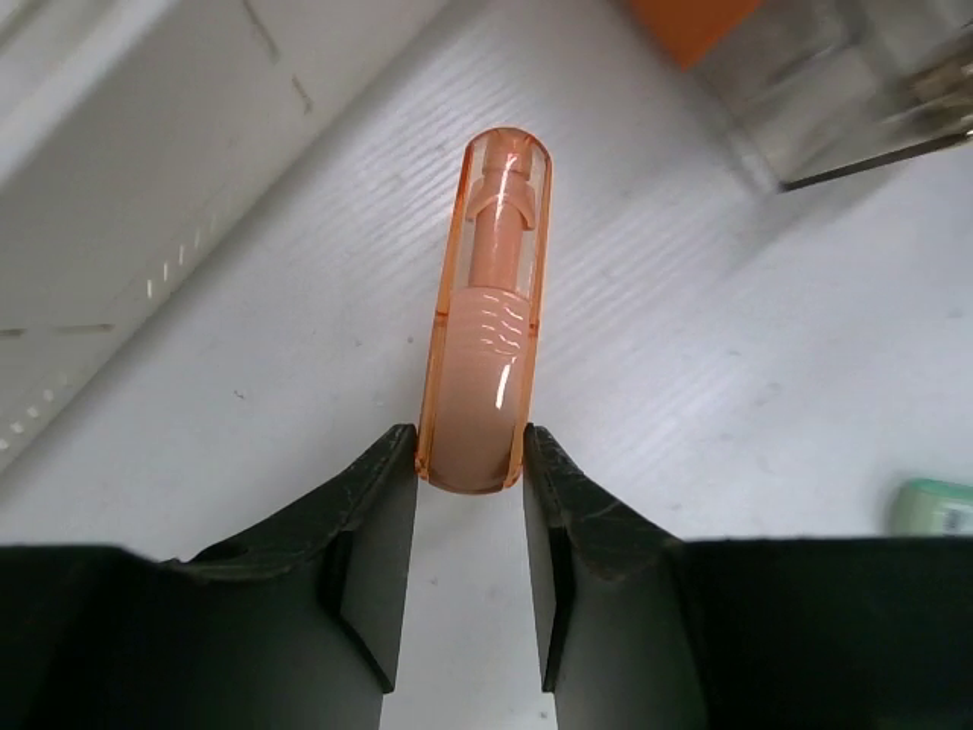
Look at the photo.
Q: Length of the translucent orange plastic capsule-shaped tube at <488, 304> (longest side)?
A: 8.7 cm
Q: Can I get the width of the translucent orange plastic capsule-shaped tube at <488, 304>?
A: 2.4 cm
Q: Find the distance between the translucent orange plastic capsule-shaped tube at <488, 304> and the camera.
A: 13.3 cm
